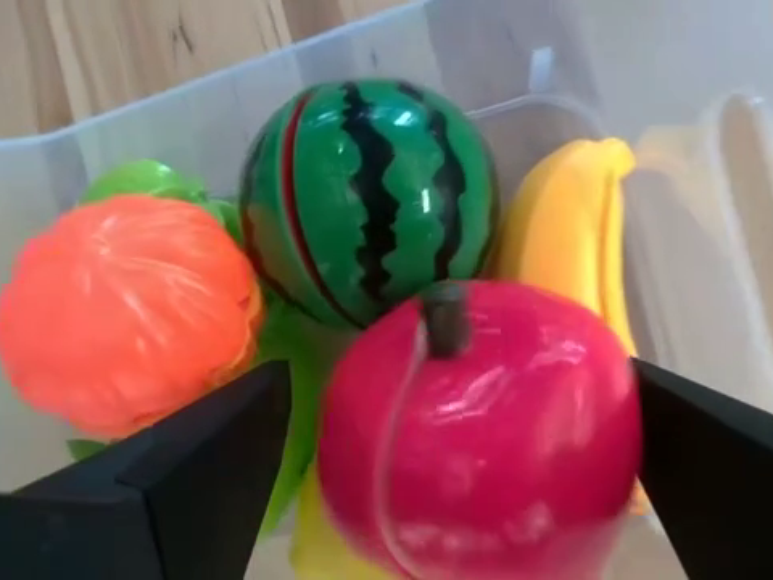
With scissors working up from the picture's bottom, which of the red apple-like fruit at x=479, y=427 or the yellow banana at x=575, y=210 do they reach first? -> the red apple-like fruit
To swap the places of the striped watermelon at x=364, y=192 and the yellow banana at x=575, y=210, which way in the image must the yellow banana at x=575, y=210 move, right or left? -> left
If a visual-servo error is the yellow banana at x=575, y=210's pixel position minus the striped watermelon at x=364, y=192's, does the x part of that error point left or right? -> right
